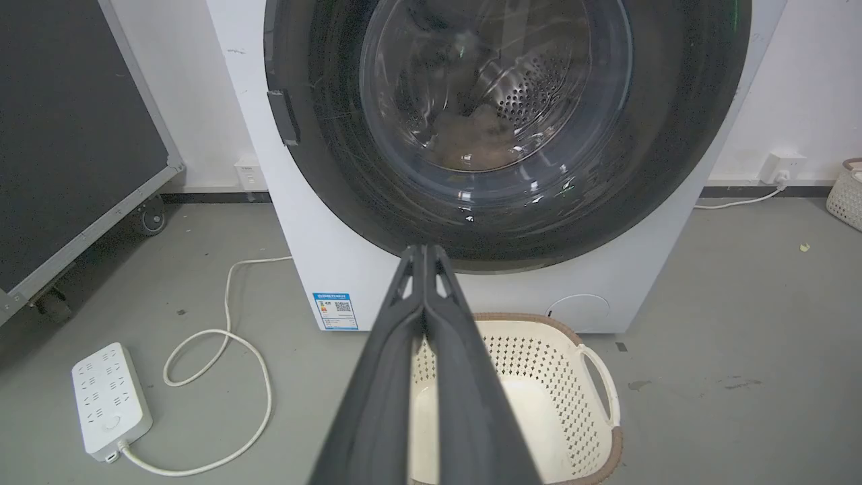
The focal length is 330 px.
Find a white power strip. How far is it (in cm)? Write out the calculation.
Location: (115, 416)
Edges: (79, 414), (142, 392)
Span in the image = sqrt((142 - 79)^2 + (414 - 392)^2) = 67 px
Real span: about 11.3 cm
Distance = focal length * real span / span in the image = 330 * 11.3 / 67 = 55.7 cm
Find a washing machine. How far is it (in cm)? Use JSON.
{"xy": [498, 128], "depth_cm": 44.4}
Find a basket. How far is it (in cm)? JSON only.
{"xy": [540, 354], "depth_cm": 55.2}
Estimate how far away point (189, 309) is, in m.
0.776
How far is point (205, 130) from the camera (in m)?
1.003
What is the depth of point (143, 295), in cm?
82.4
